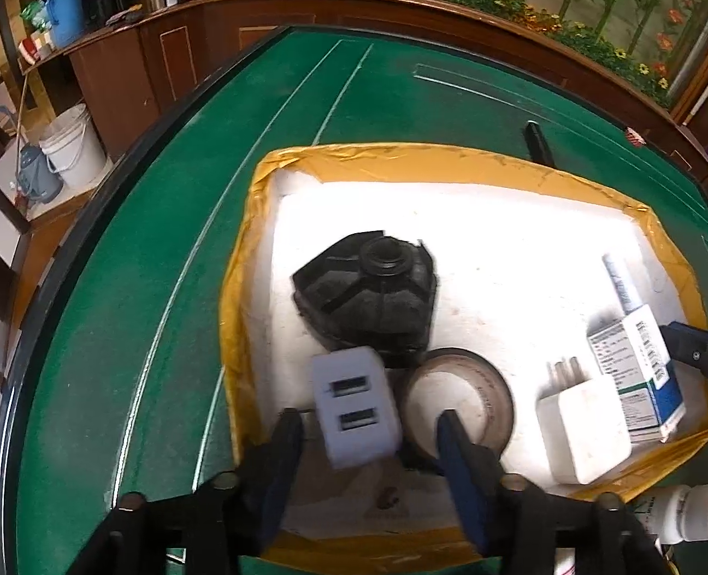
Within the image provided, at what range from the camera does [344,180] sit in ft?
0.62

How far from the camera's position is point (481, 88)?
340 millimetres

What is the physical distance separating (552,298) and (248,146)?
0.24 m

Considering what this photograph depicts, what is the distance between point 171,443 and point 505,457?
164 mm

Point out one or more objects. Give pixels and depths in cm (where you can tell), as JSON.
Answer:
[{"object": "black pen-like stick", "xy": [537, 141], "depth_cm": 26.3}, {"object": "tape roll", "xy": [455, 400], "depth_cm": 14.5}, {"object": "white plug adapter", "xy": [582, 433], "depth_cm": 12.2}, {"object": "wooden counter", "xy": [320, 13]}, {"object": "white two-port USB charger", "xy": [355, 411], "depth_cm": 9.9}, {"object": "medicine box", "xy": [636, 367], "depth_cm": 13.1}]

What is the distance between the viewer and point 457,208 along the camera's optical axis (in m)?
0.20

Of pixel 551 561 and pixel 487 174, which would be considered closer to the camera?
pixel 551 561

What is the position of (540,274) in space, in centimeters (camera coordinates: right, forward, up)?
(11.7, 18.8, 1.1)

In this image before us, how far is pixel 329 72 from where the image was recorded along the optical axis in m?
0.32

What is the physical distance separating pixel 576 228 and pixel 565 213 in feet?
0.05

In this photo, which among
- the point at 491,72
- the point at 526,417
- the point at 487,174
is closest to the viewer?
the point at 526,417

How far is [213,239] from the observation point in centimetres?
19.1

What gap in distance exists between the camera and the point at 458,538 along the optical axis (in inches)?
3.64

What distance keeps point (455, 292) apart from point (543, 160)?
18.0cm

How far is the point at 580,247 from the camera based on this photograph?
0.20 meters

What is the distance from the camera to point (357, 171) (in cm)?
18.6

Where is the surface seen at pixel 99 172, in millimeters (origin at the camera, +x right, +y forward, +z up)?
(-1297, 1282, 634)

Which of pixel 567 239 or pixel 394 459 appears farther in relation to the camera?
pixel 567 239
